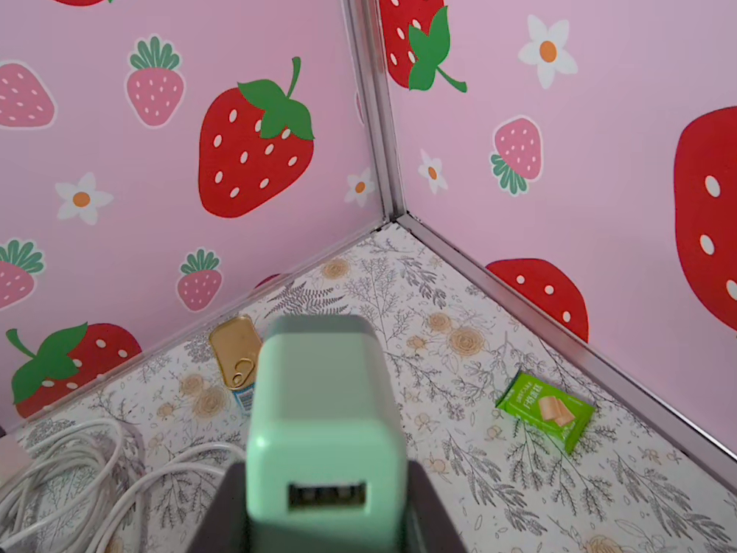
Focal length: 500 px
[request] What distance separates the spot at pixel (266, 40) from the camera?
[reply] about 0.588 meters
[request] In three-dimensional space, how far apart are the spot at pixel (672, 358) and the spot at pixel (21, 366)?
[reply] about 0.745 meters
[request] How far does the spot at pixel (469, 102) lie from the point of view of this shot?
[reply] about 0.561 meters
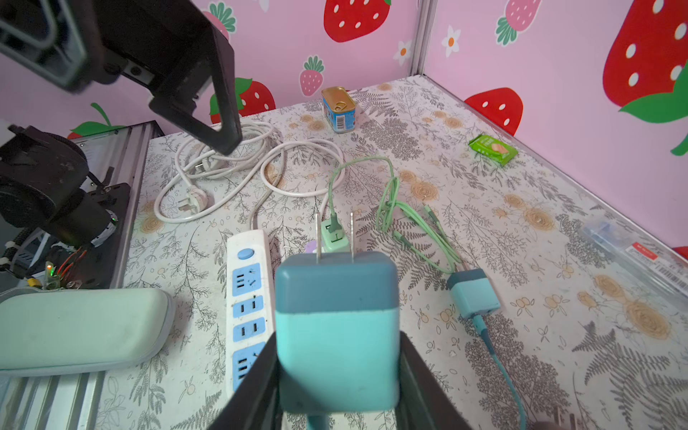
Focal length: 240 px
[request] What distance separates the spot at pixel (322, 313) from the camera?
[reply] about 0.076 meters
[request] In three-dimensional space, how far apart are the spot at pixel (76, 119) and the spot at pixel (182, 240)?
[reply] about 0.440 meters
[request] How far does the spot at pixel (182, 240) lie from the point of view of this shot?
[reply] about 0.370 meters
